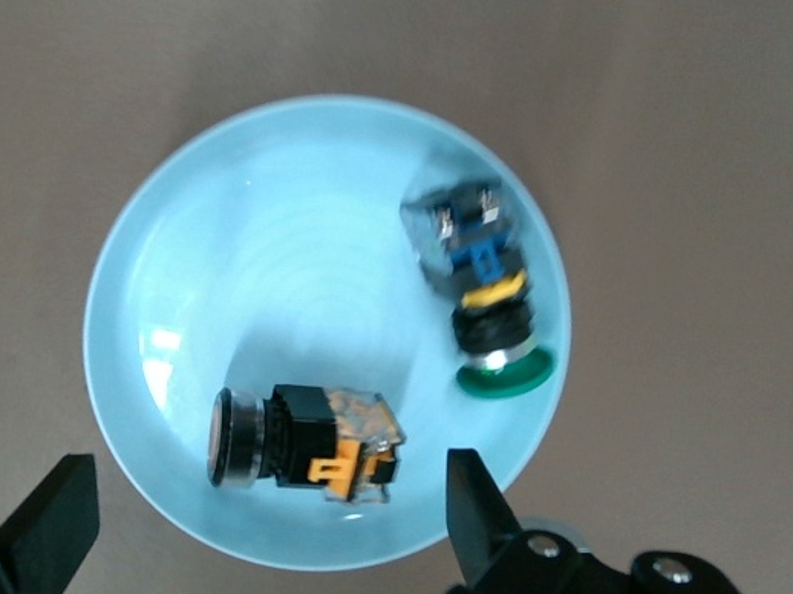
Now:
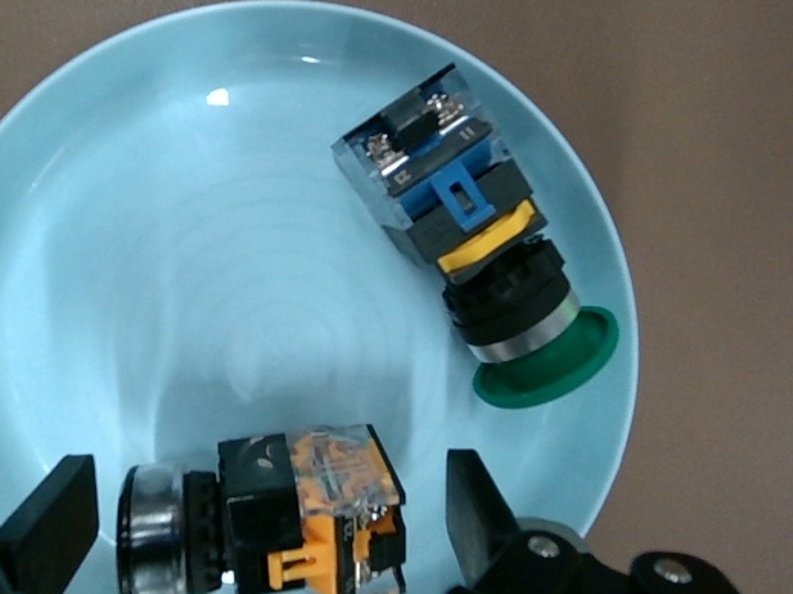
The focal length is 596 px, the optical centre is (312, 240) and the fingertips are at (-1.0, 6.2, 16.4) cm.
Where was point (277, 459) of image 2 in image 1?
[321, 401]
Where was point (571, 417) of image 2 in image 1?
[509, 414]
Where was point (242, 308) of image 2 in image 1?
[311, 296]
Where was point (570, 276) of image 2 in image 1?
[533, 326]
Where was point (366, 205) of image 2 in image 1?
[413, 248]
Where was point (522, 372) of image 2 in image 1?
[487, 378]
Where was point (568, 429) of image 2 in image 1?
[505, 421]
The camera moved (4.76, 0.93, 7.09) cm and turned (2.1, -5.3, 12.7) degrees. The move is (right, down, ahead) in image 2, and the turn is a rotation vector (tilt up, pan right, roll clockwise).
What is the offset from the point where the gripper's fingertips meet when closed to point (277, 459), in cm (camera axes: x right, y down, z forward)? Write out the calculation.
Same point in image 1: (321, 401)
Lens distortion: small
With the camera's turn undone = (321, 401) rotated by (-2.1, 5.3, -12.7) degrees = (415, 414)
Shift in x = 415 - 277 = 138 px
Pixels from centre = 415 - 312 = 103 px
Depth = (focal length * move right - pixels from centre * move ahead) / shift = (596 * 4.76 - 103 * 7.09) / 138 = (2836.96 - 730.27) / 138 = 2106.69 / 138 = 15.3 cm
Right of the camera = (x - centre x) * depth / focal length = (277 - 312) * 15.3 / 596 = -0.9 cm
Down from the camera = (y - centre y) * depth / focal length = (459 - 240) * 15.3 / 596 = 5.6 cm
Offset = (right, down, depth) - fingertips = (-0.9, 5.6, 15.3) - (-1.0, 6.2, 16.4) = (0.1, -0.6, -1.1) cm
Between the fingers? yes
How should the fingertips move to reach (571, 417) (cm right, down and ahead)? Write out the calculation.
Same point in image 1: (509, 414)
Lens distortion: small
With the camera's turn undone = (509, 414) rotated by (-2.1, 5.3, -12.7) degrees = (612, 389)
Shift in x = 612 - 571 = 41 px
Pixels from centre = 612 - 312 = 300 px
Depth = (focal length * move right - pixels from centre * move ahead) / shift = (596 * 4.76 - 300 * 7.09) / 41 = (2836.96 - 2127) / 41 = 709.96 / 41 = 17.3 cm
Right of the camera = (x - centre x) * depth / focal length = (571 - 312) * 17.3 / 596 = 7.5 cm
Down from the camera = (y - centre y) * depth / focal length = (417 - 240) * 17.3 / 596 = 5.1 cm
Offset = (right, down, depth) - fingertips = (7.5, 5.1, 17.3) - (-1.0, 6.2, 16.4) = (8.5, -1.1, 0.9) cm
Between the fingers? no
